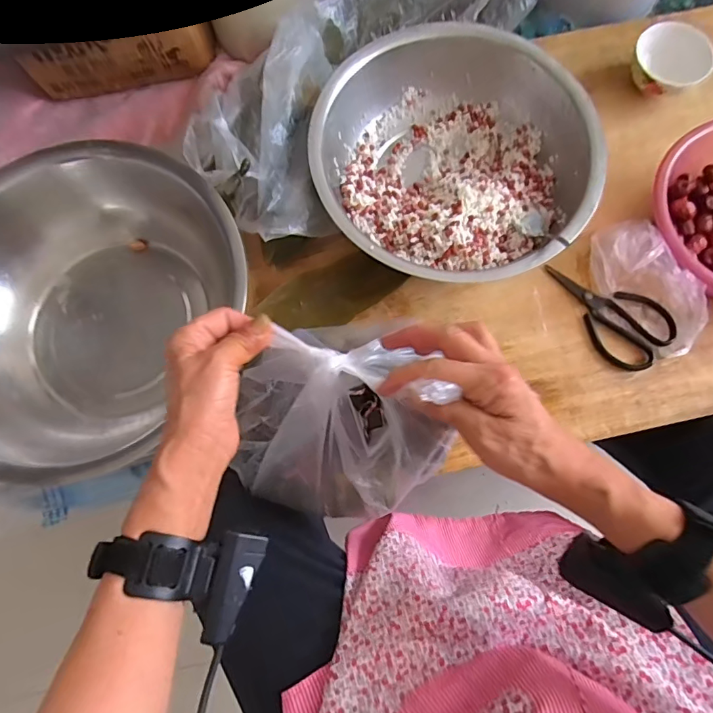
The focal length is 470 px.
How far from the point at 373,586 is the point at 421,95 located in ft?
1.883

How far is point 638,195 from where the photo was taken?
58.7 centimetres

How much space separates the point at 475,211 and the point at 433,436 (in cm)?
26.4

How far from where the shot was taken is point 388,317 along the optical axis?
55.5 cm

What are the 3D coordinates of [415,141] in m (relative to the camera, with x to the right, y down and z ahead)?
(0.076, -0.280, 0.614)

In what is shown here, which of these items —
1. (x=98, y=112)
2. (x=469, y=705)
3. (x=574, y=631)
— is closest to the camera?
(x=469, y=705)

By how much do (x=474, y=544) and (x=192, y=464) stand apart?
1.225 feet

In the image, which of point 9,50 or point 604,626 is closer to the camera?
point 604,626

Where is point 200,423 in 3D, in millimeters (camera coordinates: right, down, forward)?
(-104, 44, 315)

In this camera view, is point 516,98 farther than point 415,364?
Yes

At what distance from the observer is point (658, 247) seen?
525 mm

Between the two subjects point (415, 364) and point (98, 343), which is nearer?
point (415, 364)

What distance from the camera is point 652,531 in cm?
27.9

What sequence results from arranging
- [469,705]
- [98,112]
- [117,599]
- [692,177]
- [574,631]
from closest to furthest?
1. [117,599]
2. [469,705]
3. [574,631]
4. [692,177]
5. [98,112]

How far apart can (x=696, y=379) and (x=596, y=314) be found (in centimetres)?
13.0

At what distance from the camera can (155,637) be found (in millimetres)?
275

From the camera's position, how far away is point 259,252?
1.915 feet

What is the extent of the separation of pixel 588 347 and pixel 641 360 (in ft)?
0.193

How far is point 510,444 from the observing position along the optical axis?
299 millimetres

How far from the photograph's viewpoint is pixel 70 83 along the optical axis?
662 millimetres

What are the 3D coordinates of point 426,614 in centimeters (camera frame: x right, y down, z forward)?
(5.6, 20.8, 38.1)

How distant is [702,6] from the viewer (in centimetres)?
69.2

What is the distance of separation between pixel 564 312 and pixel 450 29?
360 mm
